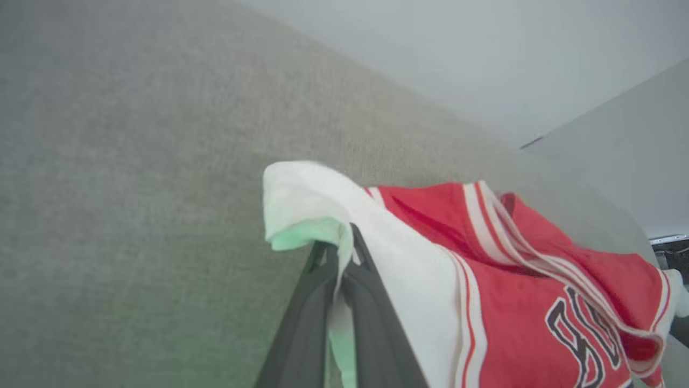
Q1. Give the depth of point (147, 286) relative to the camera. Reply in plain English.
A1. Looks like 0.120 m.

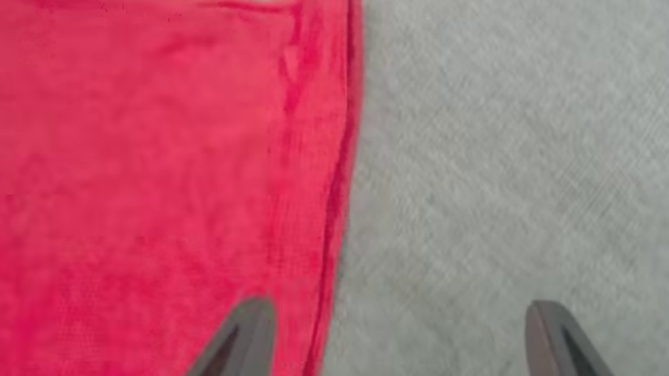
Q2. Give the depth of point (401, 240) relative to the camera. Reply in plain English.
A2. Looks like 0.222 m.

